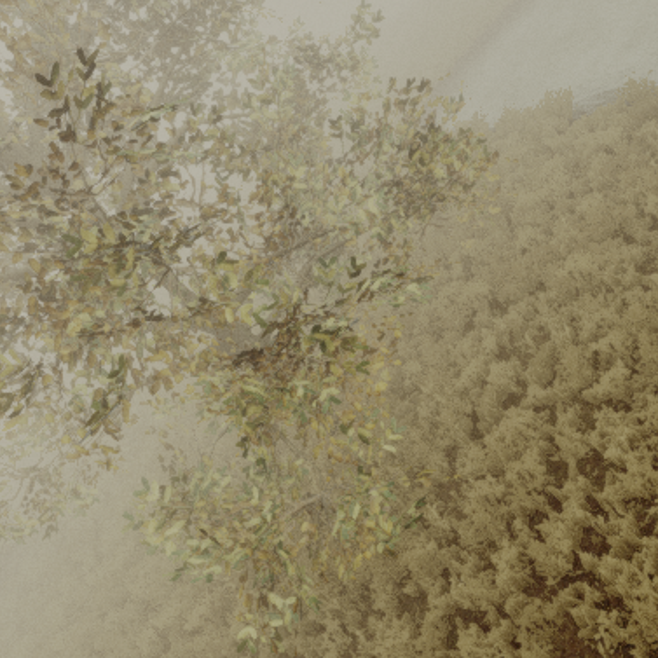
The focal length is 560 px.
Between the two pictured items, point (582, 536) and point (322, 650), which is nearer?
point (582, 536)

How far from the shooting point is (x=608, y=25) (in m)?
15.8

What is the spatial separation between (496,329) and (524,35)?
51.6 feet

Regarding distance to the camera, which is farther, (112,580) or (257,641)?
(112,580)

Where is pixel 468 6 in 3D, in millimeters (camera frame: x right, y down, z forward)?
(6974, -16022, 26573)

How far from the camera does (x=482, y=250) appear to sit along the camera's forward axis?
11608 millimetres

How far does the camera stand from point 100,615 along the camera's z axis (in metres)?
12.6

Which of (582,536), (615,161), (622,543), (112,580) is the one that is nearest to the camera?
(622,543)

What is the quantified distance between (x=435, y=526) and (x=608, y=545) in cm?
231

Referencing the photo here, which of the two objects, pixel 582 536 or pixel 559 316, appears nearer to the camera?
pixel 582 536

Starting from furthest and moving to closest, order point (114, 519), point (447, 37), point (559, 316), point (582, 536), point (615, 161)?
point (447, 37)
point (114, 519)
point (615, 161)
point (559, 316)
point (582, 536)

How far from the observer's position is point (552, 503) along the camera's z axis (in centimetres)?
703

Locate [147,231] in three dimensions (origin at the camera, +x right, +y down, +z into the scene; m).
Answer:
(-2.02, -1.12, 6.37)

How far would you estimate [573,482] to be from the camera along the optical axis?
6577 mm

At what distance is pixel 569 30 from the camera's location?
17458 millimetres

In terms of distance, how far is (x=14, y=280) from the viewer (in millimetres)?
7722

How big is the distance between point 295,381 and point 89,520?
41.6 feet

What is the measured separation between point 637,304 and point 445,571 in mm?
4361

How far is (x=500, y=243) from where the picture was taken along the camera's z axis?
37.0 feet

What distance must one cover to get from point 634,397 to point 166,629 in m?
9.14

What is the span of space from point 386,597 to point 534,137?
1079 centimetres

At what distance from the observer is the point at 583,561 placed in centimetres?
608

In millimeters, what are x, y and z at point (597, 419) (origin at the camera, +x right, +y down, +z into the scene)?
(3621, 1198, 7339)
